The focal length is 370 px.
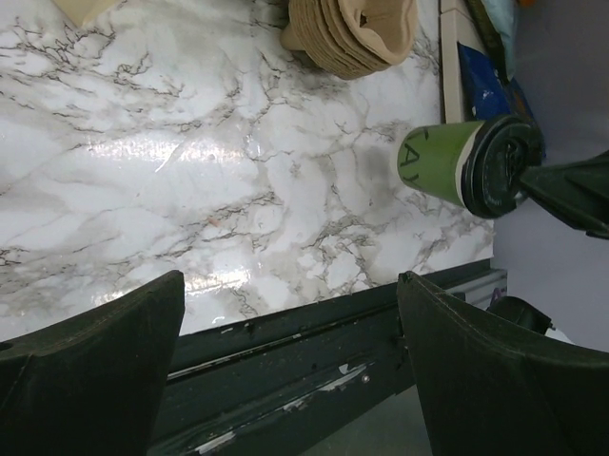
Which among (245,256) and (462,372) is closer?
(462,372)

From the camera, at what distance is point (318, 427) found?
413 mm

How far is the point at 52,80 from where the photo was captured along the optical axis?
0.764ft

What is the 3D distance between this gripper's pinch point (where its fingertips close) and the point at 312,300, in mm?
261

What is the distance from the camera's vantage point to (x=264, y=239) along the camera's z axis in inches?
13.96

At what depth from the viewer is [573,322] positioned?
0.717 meters

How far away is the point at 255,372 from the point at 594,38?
0.798m

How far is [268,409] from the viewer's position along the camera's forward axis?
367 millimetres

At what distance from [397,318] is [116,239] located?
38.6cm

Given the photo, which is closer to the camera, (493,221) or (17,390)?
(17,390)

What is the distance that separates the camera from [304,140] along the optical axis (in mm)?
385

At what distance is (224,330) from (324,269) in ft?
0.431

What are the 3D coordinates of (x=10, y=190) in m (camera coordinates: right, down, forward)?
(-0.178, -0.025, 0.221)

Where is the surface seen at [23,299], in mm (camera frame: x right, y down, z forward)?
(-175, 42, 228)

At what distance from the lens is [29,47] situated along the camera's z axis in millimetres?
225

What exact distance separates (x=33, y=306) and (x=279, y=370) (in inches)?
8.84

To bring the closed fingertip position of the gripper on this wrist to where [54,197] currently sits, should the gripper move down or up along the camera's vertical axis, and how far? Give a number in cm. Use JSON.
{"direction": "up", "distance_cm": 4.1}

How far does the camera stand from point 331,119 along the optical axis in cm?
41.2

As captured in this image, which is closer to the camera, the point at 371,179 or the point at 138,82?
the point at 138,82

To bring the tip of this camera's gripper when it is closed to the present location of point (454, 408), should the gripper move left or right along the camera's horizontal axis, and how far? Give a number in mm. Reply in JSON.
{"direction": "right", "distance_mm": 43}

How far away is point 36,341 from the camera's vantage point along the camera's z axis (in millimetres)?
80

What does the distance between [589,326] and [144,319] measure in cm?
84.4

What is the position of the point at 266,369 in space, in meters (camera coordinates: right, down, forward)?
(-0.039, 0.135, 0.366)

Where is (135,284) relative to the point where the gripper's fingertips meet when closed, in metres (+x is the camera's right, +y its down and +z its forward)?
(-0.120, 0.020, 0.125)

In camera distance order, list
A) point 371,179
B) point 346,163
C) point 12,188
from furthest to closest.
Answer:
point 371,179, point 346,163, point 12,188

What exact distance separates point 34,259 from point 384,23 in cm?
34.0

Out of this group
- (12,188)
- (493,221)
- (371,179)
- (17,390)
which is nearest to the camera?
(17,390)
